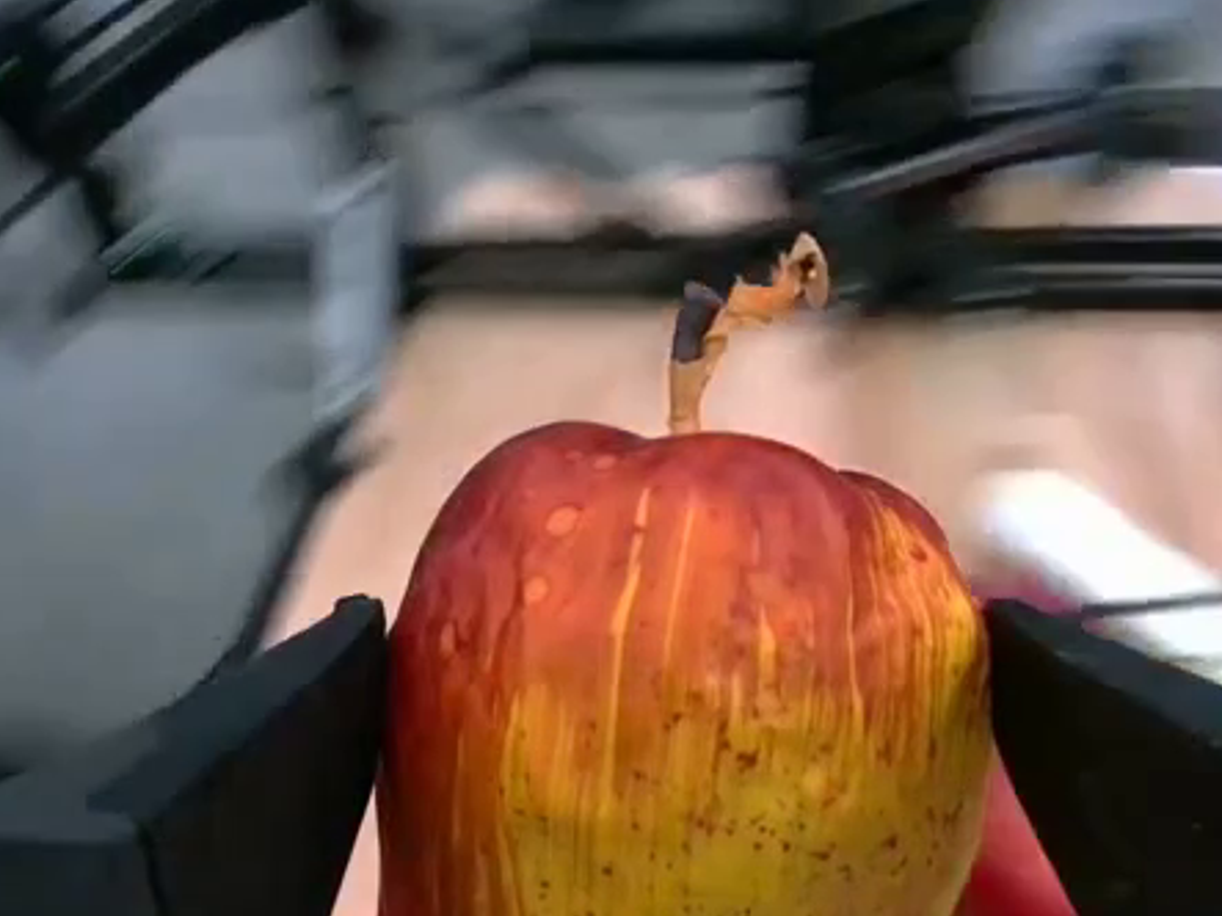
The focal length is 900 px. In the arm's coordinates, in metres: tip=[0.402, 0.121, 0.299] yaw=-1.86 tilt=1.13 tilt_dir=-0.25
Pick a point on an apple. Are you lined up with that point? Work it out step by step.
Apple: at (685, 710)
Going straight down, the gripper lands at: (699, 631)
Gap right in the picture ~ -0.002 m
Gap up in the picture ~ -0.020 m
Picture right, in the arm's axes = (cos(yaw), sin(yaw)) = (cos(-1.86), sin(-1.86)) = (-0.285, -0.958)
Picture up, in the arm's axes = (-sin(yaw), cos(yaw)) = (0.958, -0.285)
Move = gap right * picture right + gap up * picture up = -0.002 * (-0.285, -0.958) + (-0.020) * (0.958, -0.285) = (-0.019, 0.008) m
New position = tip + move = (0.402, 0.121) + (-0.019, 0.008) = (0.383, 0.129) m
Length of the move = sqrt((-0.019)**2 + 0.008**2) = 0.021 m
Lined up (within 0.02 m)? 0.021 >= 0.02, so no
